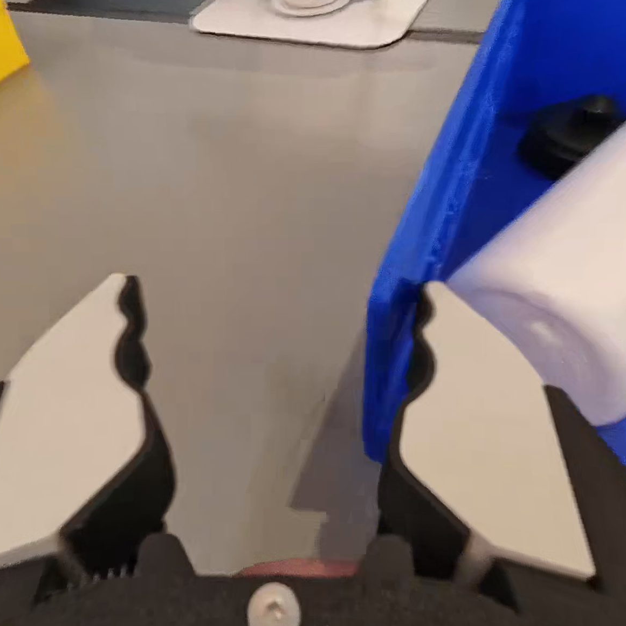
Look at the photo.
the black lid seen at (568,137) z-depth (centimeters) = 26.5
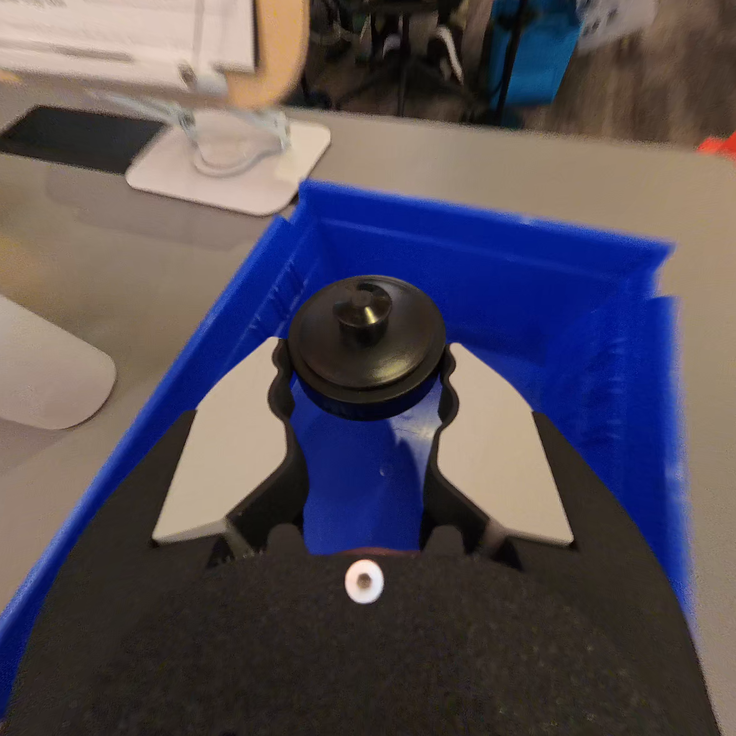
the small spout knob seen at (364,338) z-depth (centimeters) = 11.3
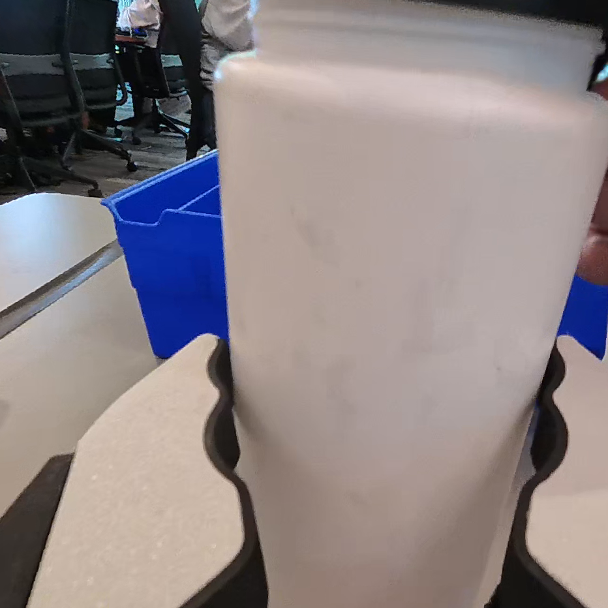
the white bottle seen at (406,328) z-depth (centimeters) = 8.6
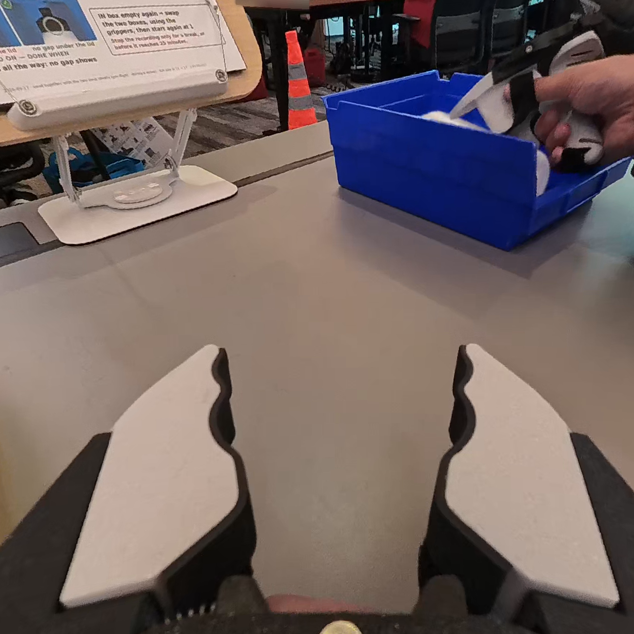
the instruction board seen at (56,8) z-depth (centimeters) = 42.2
